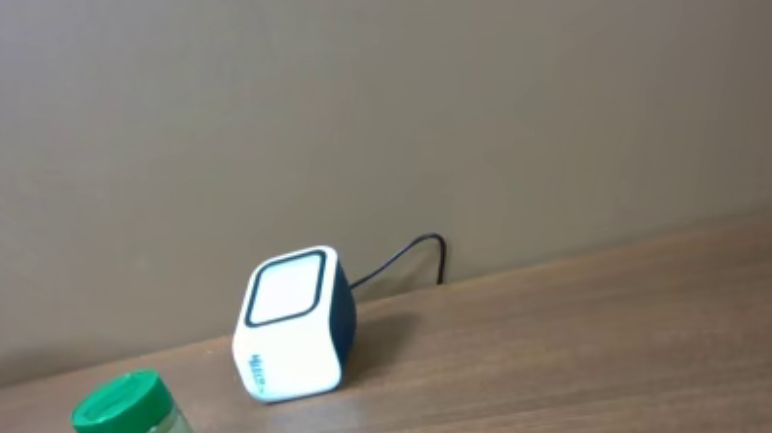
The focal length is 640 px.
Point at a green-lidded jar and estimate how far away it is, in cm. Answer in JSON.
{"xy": [133, 430], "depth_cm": 42.8}
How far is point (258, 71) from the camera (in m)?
0.581
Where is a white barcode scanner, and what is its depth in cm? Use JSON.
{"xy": [297, 314], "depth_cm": 52.3}
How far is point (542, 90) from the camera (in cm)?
55.4
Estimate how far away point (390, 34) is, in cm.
55.0
